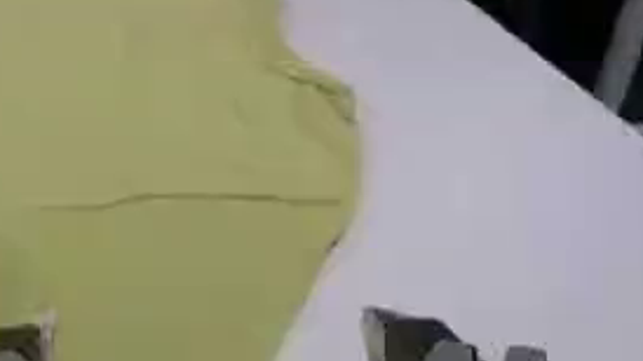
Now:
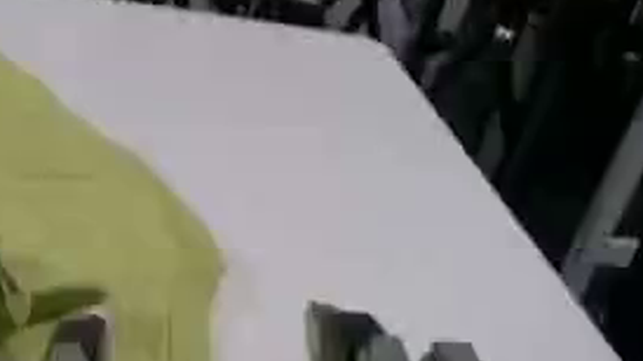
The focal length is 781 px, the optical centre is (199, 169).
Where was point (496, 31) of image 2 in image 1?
out of view
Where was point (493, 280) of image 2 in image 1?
[556, 130]
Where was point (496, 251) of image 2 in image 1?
[551, 106]
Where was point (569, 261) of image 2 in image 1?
hidden
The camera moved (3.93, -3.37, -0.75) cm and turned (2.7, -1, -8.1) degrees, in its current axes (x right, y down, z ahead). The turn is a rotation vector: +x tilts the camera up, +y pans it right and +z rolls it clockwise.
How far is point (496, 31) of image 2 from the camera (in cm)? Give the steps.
In image 1: out of view, so can't triangulate
Depth ≈ 122.3 cm
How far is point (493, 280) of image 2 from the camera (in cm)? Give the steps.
In image 1: (556, 130)
Lens distortion: small
Corrected for the turn = (556, 130) rotated by (-2.7, 1, 8.1) degrees = (572, 219)
Disparity in x = 572 - 493 = 79 px
Pixels from centre = 572 - 199 = 373 px
Depth = (focal length * move right - pixels from centre * move ahead) / disparity = (781 * 3.93 - 373 * (-0.75)) / 79 = (3069.33 - (-279.75)) / 79 = 3349.08 / 79 = 42.4 cm
